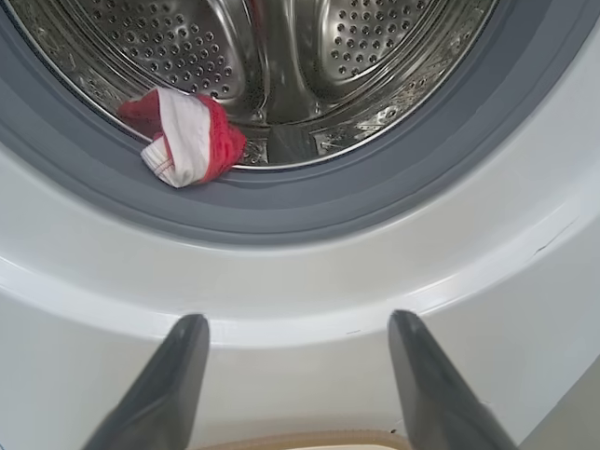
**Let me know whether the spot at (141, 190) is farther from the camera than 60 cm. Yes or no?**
No

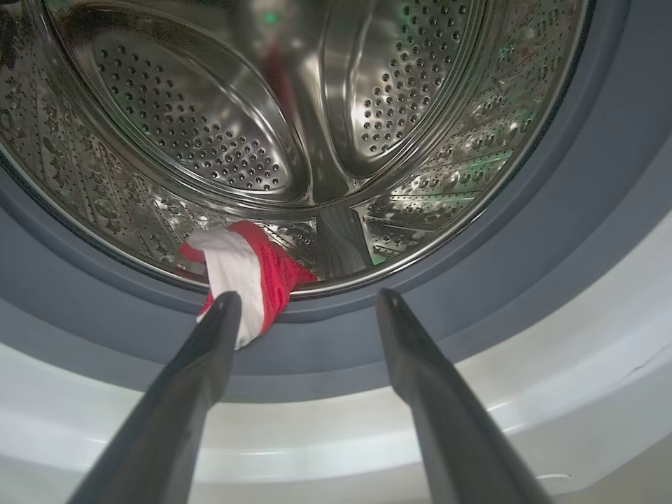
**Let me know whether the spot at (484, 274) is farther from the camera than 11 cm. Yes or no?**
Yes

